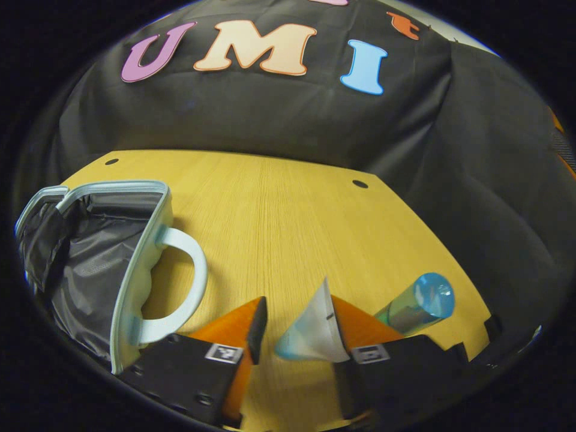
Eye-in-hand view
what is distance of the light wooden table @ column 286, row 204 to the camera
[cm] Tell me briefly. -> Approximately 37.2 centimetres.
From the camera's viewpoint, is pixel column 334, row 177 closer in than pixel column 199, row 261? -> no
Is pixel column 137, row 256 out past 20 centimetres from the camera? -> no
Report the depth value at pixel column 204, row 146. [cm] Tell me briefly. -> 54.8 centimetres or so.
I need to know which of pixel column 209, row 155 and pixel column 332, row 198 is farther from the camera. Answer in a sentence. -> My answer is pixel column 209, row 155.
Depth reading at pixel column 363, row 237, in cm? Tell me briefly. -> Depth: 32.7 centimetres.
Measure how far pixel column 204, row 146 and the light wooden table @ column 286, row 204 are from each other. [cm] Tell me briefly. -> 39.8 centimetres or so.
